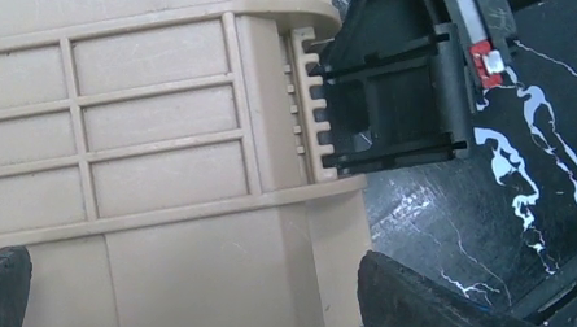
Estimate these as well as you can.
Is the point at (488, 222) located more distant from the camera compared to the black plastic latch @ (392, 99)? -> yes
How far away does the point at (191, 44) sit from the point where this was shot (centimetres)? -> 15.9 cm
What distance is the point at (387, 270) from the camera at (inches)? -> 5.2 in
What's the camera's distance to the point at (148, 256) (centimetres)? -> 15.4 cm
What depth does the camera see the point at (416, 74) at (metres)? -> 0.270 m
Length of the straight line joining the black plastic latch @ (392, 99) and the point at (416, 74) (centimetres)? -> 1.5 cm
